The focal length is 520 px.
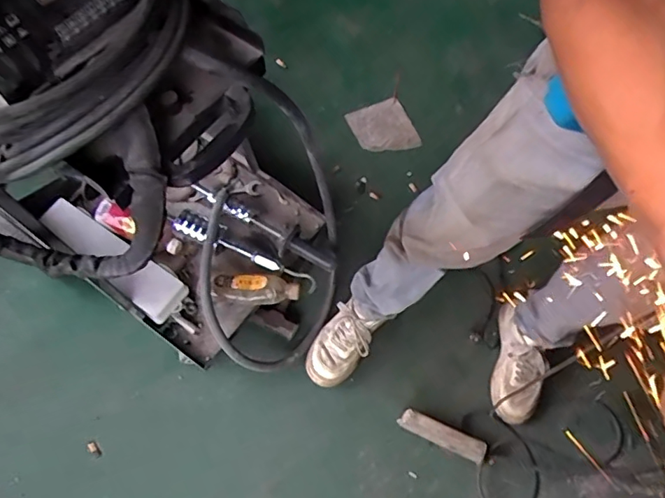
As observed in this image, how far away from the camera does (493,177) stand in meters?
0.57

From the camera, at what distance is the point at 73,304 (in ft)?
3.98

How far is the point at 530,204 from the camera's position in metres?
0.59

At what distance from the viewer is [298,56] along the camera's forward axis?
1455 millimetres

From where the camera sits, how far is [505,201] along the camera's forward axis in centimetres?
60.0

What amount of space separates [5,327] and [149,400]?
0.36m

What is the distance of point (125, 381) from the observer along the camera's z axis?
1134 millimetres

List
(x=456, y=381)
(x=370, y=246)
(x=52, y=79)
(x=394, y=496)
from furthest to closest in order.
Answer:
(x=370, y=246), (x=456, y=381), (x=394, y=496), (x=52, y=79)

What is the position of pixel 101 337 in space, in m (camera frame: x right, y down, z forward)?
(-0.504, 0.192, 1.135)

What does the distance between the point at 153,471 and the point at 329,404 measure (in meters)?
0.38

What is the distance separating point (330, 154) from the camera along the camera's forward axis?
1374 millimetres

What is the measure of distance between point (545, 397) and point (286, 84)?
101.3 centimetres

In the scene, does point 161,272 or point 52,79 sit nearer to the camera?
point 52,79

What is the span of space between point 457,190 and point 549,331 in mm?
476

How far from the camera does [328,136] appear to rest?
1394mm

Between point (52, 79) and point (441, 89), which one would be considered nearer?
point (52, 79)

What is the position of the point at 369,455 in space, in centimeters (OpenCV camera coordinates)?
(7.7, 42.8, 107.2)

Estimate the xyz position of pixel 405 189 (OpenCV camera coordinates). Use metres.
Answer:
(0.189, -0.154, 1.351)

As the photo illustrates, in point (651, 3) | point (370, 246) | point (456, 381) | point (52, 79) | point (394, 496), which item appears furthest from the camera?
point (370, 246)

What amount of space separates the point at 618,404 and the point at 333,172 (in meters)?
0.85

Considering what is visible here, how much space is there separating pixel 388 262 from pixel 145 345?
574 mm

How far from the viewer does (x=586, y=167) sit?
1.679ft

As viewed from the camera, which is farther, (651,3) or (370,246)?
(370,246)
